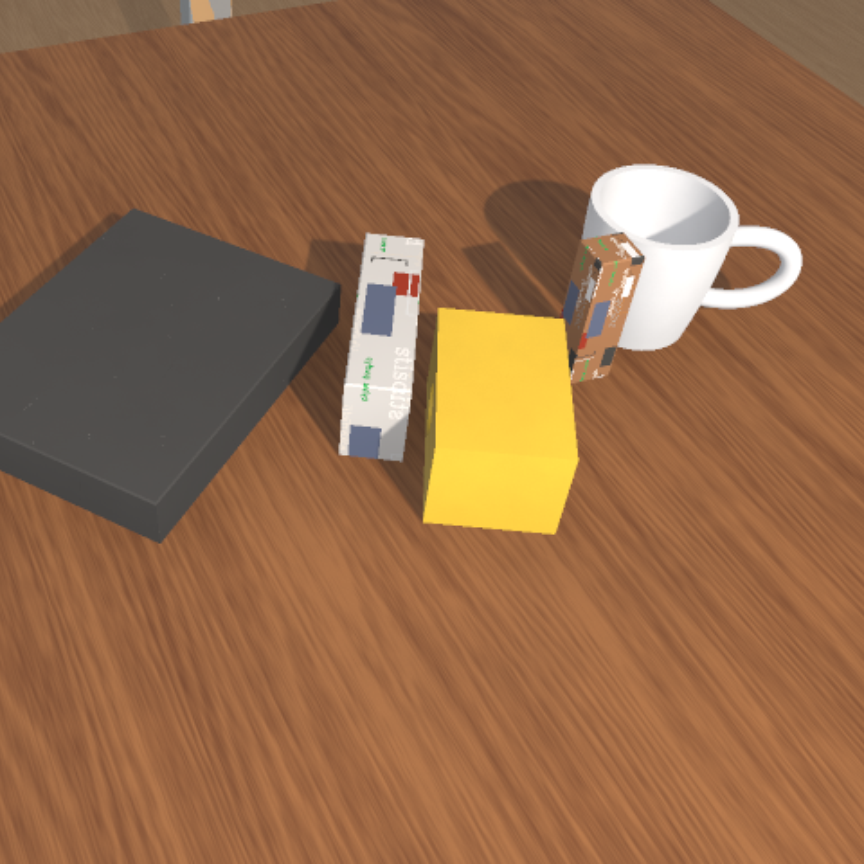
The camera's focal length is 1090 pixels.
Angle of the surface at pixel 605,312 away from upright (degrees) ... 0
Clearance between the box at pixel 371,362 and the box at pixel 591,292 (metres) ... 0.069
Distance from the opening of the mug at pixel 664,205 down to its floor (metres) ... 0.062
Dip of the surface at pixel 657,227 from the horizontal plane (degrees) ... 84
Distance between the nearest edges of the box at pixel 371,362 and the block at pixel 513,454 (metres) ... 0.009
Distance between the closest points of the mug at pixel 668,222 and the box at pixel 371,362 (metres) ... 0.080
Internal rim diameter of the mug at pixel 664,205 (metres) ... 0.063
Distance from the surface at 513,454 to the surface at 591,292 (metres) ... 0.103
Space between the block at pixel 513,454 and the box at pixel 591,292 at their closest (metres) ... 0.014
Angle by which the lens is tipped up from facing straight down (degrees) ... 44
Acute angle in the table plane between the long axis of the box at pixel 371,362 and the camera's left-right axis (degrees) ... 88
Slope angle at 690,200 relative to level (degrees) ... 88
